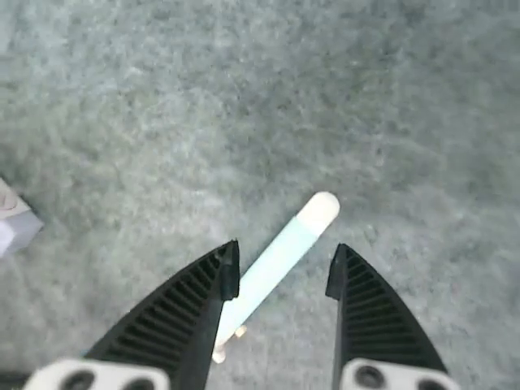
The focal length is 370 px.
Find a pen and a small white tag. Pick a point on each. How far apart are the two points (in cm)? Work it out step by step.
Pen: pixel (280, 254), depth ≈ 14.0 cm
Small white tag: pixel (15, 223), depth ≈ 15.5 cm
Difference across the image ≈ 11.2 cm
Depth difference = 15.5 - 14.0 = 1.5 cm
Distance = √(difference across the image² + depth difference²) = √(11.2² + 1.5²) = 11.3 cm
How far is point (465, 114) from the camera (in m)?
0.128
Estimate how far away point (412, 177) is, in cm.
13.5
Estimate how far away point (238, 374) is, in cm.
16.3
